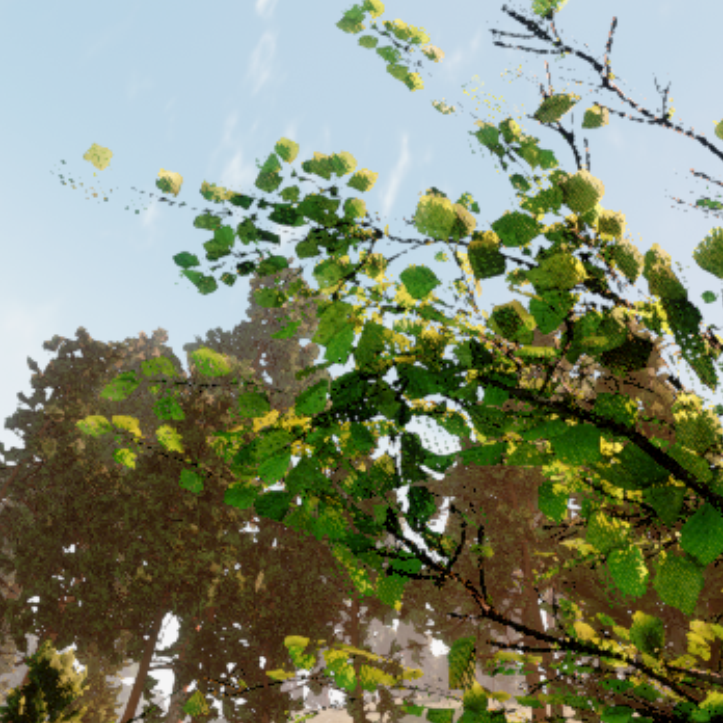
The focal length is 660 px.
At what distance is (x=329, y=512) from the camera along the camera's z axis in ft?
13.3

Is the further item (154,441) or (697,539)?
(154,441)

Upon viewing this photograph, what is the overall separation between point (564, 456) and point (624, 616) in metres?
32.4

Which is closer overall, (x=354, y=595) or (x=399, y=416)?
(x=399, y=416)

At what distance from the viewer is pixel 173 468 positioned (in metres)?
38.6

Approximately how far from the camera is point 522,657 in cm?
423

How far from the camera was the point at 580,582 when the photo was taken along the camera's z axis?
33.8 metres

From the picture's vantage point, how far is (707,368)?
13.3 feet

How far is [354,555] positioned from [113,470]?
41.4m

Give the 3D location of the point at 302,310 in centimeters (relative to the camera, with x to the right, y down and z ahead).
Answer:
(-673, -536, 7076)

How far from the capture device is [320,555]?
41.3m

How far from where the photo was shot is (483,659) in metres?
39.3

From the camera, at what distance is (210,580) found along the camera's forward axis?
34.3m

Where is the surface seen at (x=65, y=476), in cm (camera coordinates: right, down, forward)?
(-2137, 836, 4487)

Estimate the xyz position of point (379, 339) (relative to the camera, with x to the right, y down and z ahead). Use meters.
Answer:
(0.06, -0.11, 3.46)

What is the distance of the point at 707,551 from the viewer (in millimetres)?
4281

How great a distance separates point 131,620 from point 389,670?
14.5 metres

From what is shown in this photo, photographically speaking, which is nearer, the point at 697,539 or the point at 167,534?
the point at 697,539

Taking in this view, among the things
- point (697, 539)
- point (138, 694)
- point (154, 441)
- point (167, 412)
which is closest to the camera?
point (167, 412)

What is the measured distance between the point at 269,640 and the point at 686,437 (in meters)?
36.3

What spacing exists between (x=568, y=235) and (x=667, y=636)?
3342 cm

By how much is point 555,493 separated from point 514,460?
86 cm

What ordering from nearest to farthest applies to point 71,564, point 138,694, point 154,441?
point 138,694, point 71,564, point 154,441
